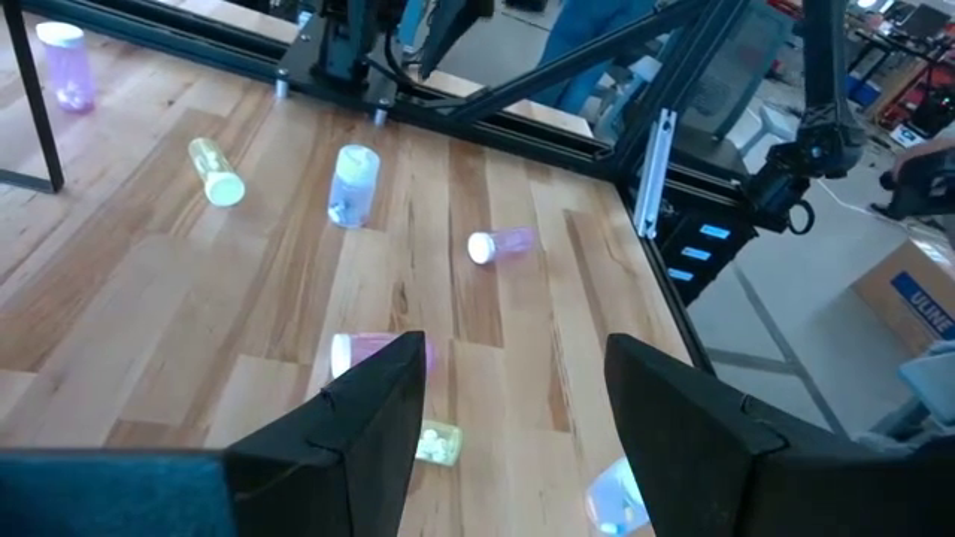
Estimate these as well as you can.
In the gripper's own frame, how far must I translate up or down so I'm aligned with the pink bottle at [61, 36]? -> 99mm up
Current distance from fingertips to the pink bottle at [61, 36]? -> roughly 448mm
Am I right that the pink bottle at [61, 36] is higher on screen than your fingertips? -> yes
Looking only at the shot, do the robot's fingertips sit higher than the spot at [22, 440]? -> yes
